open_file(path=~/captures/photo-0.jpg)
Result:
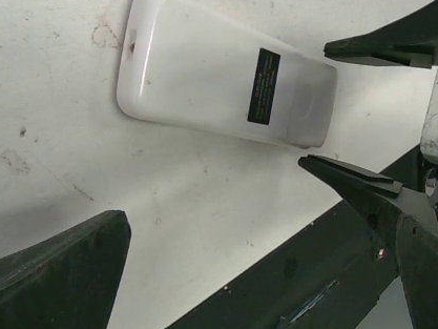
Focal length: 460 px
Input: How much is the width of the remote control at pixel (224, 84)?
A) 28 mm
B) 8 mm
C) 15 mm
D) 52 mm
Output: D)
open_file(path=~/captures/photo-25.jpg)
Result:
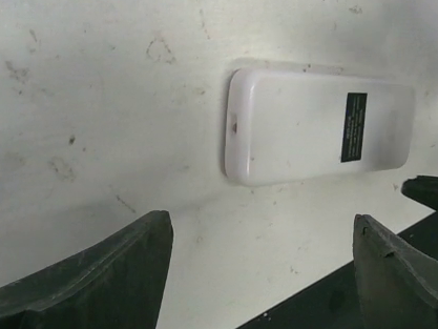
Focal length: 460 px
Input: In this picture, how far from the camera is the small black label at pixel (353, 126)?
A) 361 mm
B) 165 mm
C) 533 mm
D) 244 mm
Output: D)
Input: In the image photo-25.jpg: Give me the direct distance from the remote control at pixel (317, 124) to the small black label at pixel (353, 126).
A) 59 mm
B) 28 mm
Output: B)
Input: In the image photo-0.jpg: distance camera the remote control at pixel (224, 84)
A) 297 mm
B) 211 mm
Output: B)
